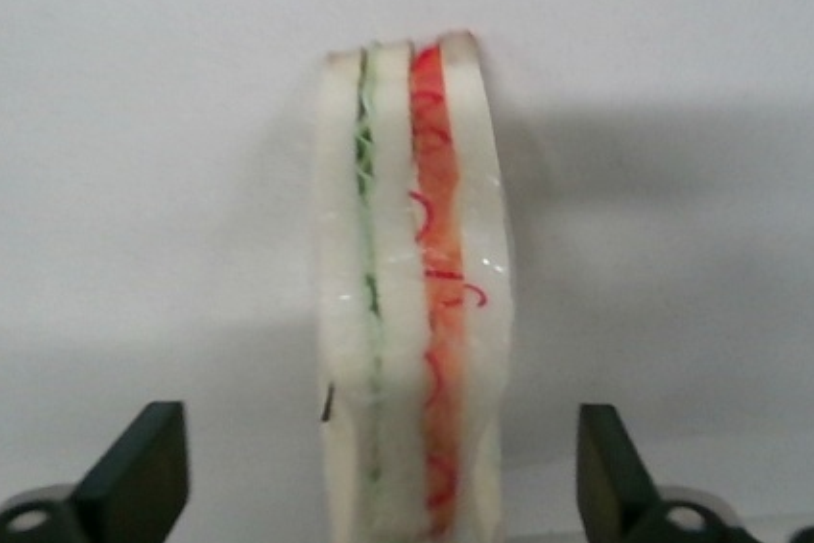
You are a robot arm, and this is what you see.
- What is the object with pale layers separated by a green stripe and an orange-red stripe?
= It is a sandwich in clear wrapping.
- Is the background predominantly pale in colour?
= Yes, it is.
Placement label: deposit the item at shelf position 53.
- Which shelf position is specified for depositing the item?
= Shelf position 53.
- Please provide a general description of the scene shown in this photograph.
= A wrapped sandwich with white bread and layers of green and orange-red filling stands upright in the centre of the view. Two dark gripper fingers are visible at the lower left and lower right. The background is a plain, pale surface with soft shadows.
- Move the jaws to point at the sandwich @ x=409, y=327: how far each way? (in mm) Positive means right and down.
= +5, -18
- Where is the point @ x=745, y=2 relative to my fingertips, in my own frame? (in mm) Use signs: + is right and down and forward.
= +106, -96, +81
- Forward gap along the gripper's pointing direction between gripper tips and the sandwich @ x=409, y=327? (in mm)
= 10
